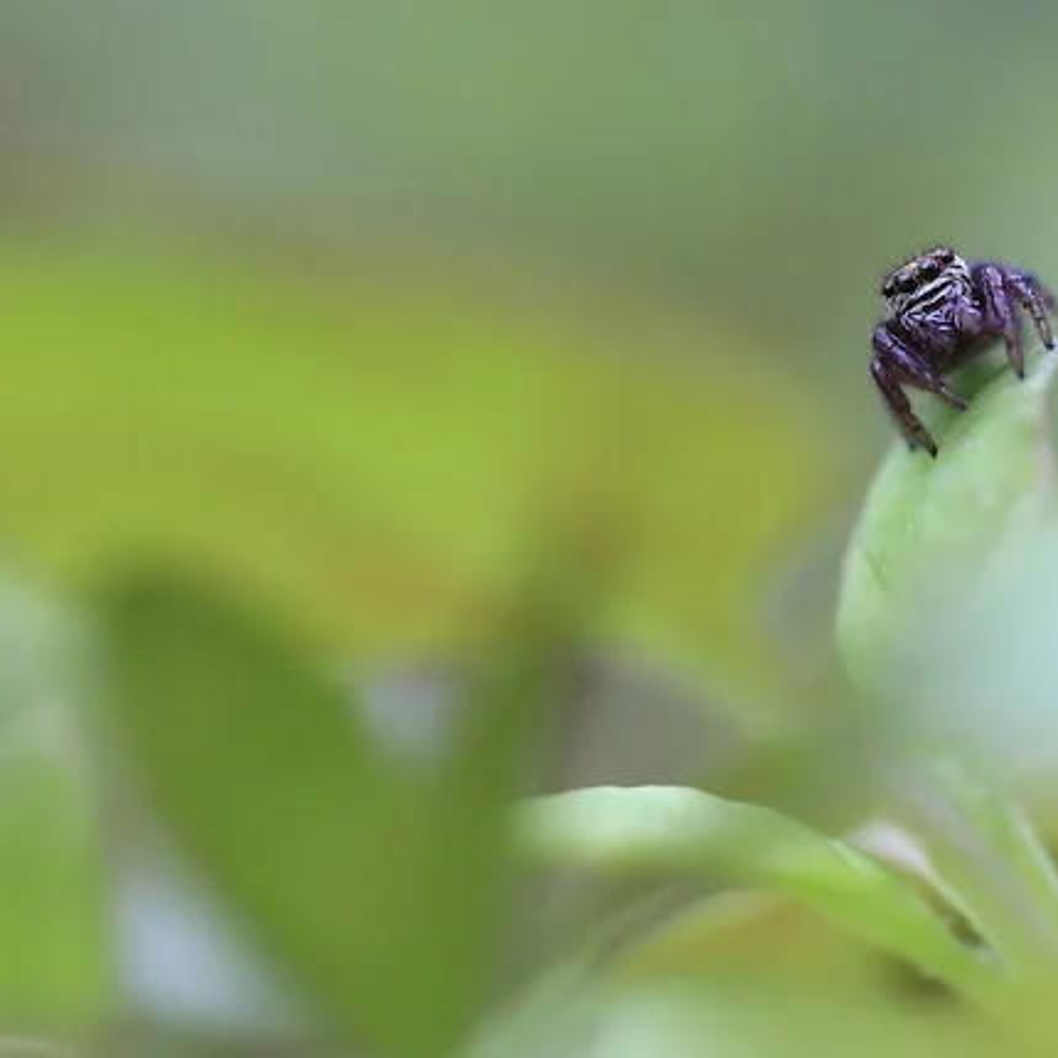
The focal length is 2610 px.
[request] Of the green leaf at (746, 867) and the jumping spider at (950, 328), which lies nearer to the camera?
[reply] The green leaf is closer.
